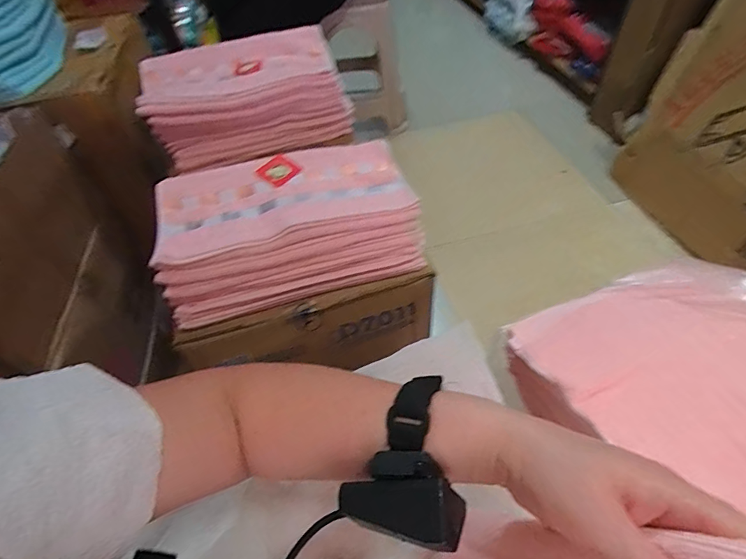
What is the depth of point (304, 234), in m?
0.56
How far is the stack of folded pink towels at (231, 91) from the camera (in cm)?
80.4
